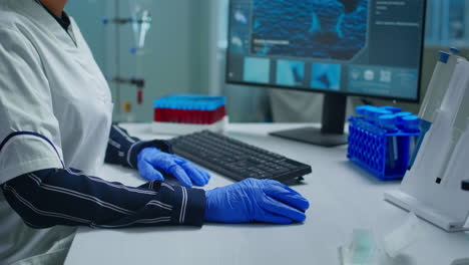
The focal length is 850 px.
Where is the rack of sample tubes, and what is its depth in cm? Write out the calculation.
Location: (189, 113)
Endpoints: (154, 115), (225, 111)
Apparent span = √((225 − 154)² + (115 − 111)²) = 71 px
Actual span ≈ 18.2 cm
Depth = focal length × actual span / apparent span = 850 × 18.2 / 71 = 217.9 cm
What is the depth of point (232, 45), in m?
2.25
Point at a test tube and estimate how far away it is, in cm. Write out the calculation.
Location: (391, 141)
Endpoints: (388, 114), (393, 169)
Apparent span = √((393 − 388)² + (169 − 114)²) = 55 px
Actual span ≈ 11.0 cm
Depth = focal length × actual span / apparent span = 850 × 11.0 / 55 = 170.0 cm
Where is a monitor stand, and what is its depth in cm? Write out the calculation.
Location: (327, 126)
Endpoints: (275, 136), (346, 107)
Apparent span = √((346 − 275)² + (136 − 107)²) = 77 px
Actual span ≈ 19.4 cm
Depth = focal length × actual span / apparent span = 850 × 19.4 / 77 = 214.2 cm
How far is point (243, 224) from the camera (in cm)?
149.4
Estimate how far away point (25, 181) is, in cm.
142.5
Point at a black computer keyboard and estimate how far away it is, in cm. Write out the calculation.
Location: (238, 158)
Endpoints: (170, 141), (309, 173)
Apparent span = √((309 − 170)² + (173 − 141)²) = 143 px
Actual span ≈ 30.2 cm
Depth = focal length × actual span / apparent span = 850 × 30.2 / 143 = 179.5 cm
